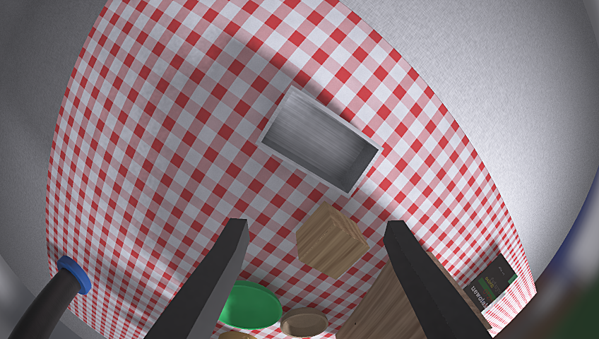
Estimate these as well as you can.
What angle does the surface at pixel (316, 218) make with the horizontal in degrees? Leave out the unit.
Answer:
90
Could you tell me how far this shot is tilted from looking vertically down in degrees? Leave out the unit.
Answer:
18
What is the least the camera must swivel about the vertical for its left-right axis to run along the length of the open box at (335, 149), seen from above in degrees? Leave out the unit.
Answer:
33
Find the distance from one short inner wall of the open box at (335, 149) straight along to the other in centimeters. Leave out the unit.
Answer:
9.4
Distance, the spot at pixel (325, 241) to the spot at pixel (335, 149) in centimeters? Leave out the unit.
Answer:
9.3
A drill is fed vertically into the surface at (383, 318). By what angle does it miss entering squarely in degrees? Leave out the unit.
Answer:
90
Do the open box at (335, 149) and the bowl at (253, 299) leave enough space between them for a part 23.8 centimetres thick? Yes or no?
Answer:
No.
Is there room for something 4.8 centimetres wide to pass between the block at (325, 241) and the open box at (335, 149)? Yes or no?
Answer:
No.
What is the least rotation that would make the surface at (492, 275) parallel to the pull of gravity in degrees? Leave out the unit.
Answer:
37
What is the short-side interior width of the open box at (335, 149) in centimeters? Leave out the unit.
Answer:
5.1
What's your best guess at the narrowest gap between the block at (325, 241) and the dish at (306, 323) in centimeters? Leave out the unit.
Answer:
10.4
